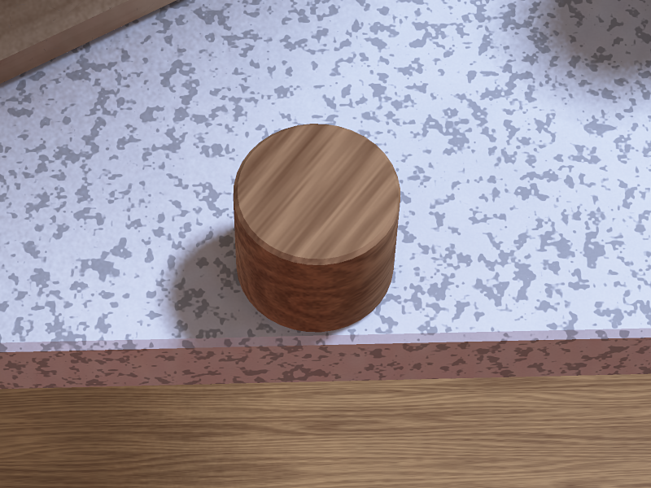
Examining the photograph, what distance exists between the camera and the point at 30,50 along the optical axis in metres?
0.57

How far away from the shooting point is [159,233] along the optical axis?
55.3cm

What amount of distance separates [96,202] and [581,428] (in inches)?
41.39

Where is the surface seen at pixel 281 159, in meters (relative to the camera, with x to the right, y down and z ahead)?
(-0.012, -0.023, 0.519)

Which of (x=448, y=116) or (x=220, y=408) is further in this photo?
(x=220, y=408)

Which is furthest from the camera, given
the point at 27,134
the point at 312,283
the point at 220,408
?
the point at 220,408

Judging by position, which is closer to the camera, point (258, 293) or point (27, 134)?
point (258, 293)

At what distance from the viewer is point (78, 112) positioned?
0.57m

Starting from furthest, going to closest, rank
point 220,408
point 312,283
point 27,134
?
point 220,408 > point 27,134 > point 312,283

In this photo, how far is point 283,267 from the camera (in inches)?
20.02

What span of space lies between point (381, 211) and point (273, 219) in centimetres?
2.9

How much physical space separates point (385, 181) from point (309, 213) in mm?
23

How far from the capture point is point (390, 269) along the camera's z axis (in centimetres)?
53.4

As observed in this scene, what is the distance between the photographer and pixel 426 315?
1.775 ft

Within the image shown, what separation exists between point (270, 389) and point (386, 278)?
1046mm

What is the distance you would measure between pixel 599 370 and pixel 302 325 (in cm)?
9.1

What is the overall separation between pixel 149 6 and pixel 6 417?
1.01 m

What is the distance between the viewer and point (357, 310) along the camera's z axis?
1.746 ft

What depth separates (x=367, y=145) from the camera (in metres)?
0.52

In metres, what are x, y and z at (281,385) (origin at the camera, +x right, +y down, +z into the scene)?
(-0.036, 0.118, 1.574)

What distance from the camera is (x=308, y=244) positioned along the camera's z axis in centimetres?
50.5

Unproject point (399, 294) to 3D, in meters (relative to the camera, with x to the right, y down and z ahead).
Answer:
(0.021, 0.014, 0.544)
